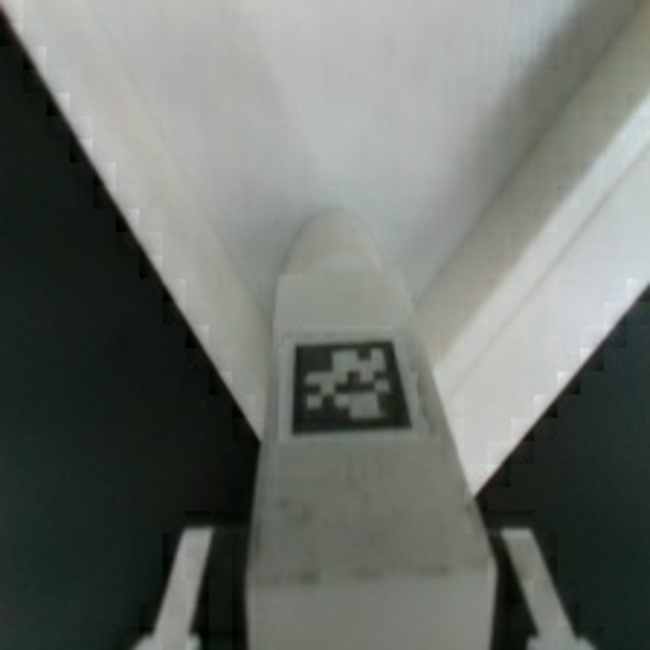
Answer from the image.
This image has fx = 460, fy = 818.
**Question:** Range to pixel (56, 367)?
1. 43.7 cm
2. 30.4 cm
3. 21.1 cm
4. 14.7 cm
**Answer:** 4. 14.7 cm

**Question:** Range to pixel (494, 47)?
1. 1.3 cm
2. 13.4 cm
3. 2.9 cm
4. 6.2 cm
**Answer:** 2. 13.4 cm

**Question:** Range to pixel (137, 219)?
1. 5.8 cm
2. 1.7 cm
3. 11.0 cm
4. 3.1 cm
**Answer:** 3. 11.0 cm

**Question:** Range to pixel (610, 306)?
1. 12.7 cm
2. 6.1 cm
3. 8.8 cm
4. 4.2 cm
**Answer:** 1. 12.7 cm

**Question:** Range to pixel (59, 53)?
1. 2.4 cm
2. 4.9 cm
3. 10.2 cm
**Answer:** 3. 10.2 cm

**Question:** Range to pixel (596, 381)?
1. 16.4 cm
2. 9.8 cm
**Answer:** 1. 16.4 cm

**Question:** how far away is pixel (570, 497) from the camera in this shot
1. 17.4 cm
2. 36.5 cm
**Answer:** 1. 17.4 cm

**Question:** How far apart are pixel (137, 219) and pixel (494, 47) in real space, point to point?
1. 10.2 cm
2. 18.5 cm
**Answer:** 1. 10.2 cm

